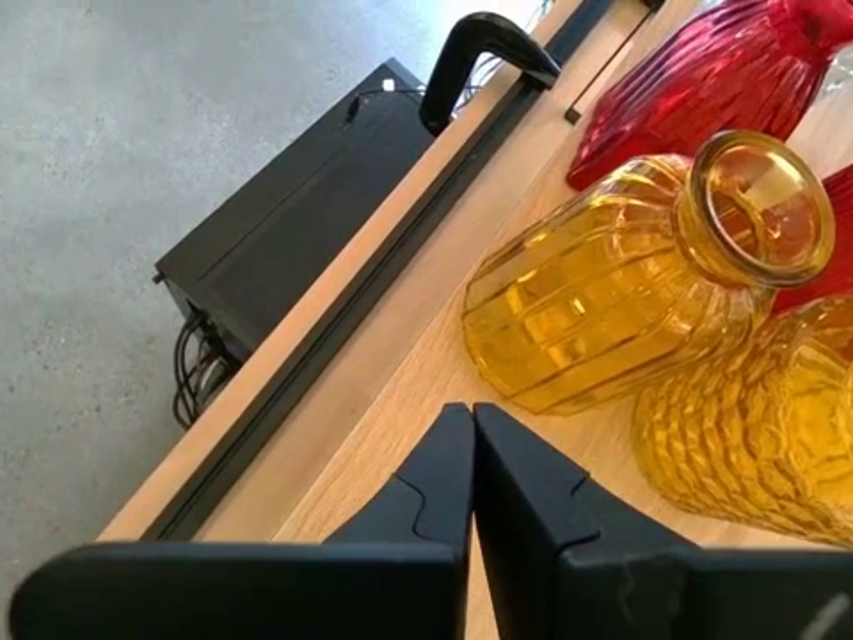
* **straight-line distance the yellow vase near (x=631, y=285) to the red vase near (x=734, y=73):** 101 millimeters.
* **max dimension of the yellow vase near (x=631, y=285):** 110 millimeters.
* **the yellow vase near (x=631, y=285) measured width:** 53 millimeters.
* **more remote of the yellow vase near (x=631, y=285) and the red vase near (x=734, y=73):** The red vase.
